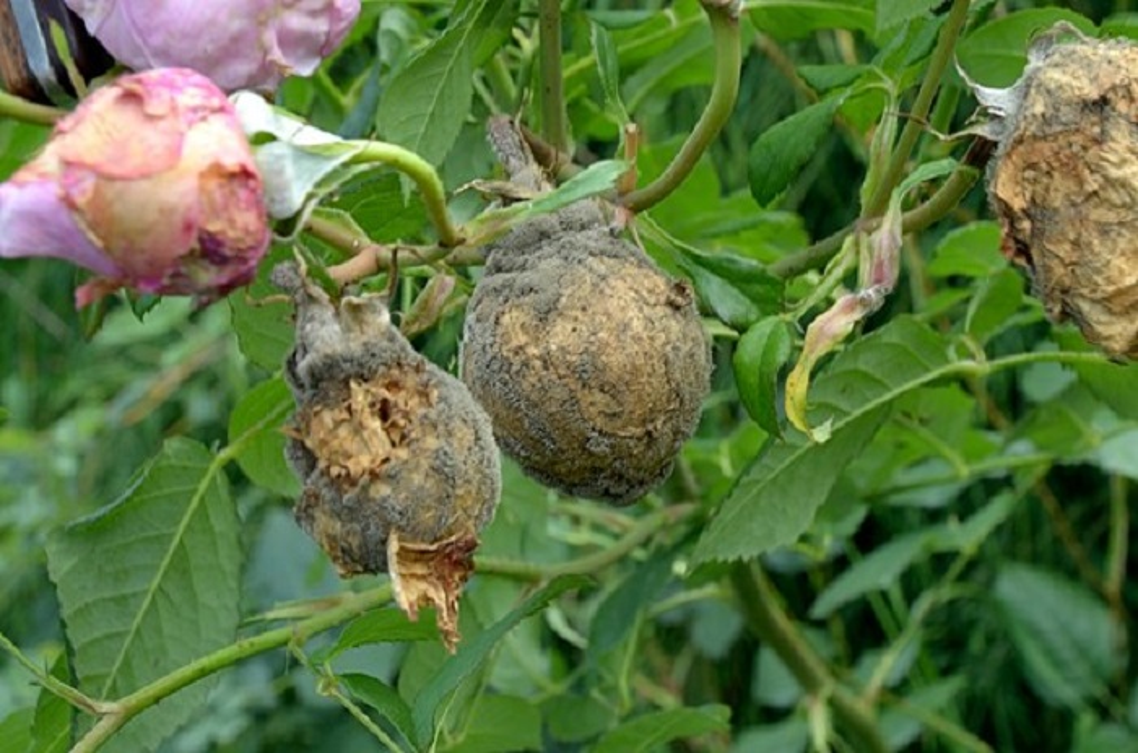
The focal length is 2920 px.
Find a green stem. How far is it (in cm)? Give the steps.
Pixel: (590, 560)
Endpoints: (475, 571), (694, 511)
Size in the image = sqrt((694 - 475)^2 + (571 - 511)^2) = 227 px
Actual size ≈ 4.7 cm
Distance = focal length * actual size / size in the image = 2920 * 4.7 / 227 = 60.5 cm
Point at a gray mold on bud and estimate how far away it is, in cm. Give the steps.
Pixel: (386, 451)
Endpoints: (291, 265), (454, 639)
Size in the image = sqrt((454 - 291)^2 + (639 - 265)^2) = 408 px
Actual size ≈ 5.7 cm
Distance = focal length * actual size / size in the image = 2920 * 5.7 / 408 = 40.8 cm
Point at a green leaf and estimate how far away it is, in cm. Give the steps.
Pixel: (815, 464)
Endpoints: (717, 558), (925, 327)
Size in the image = sqrt((925 - 717)^2 + (558 - 327)^2) = 311 px
Actual size ≈ 5.7 cm
Distance = focal length * actual size / size in the image = 2920 * 5.7 / 311 = 53.5 cm
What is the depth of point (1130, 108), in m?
0.43
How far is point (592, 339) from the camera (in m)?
0.43
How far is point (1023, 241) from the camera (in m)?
0.44
